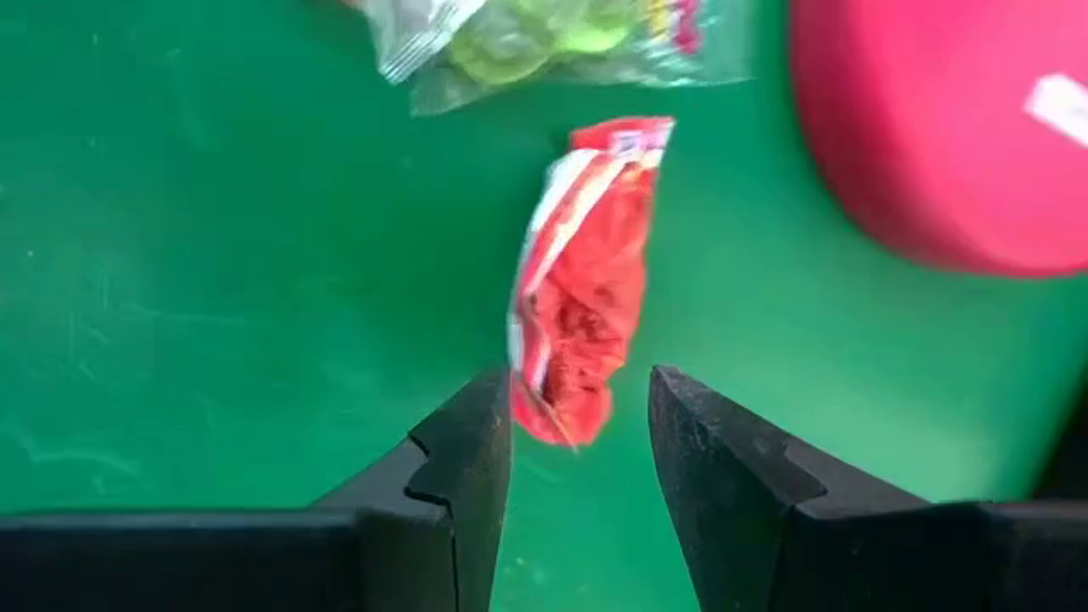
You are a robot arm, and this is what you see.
How much is the width of the crumpled shiny red wrapped sweet, in millimetres? Number only. 29
What is the maximum extent of the crumpled shiny red wrapped sweet, in millimetres? Number only. 77
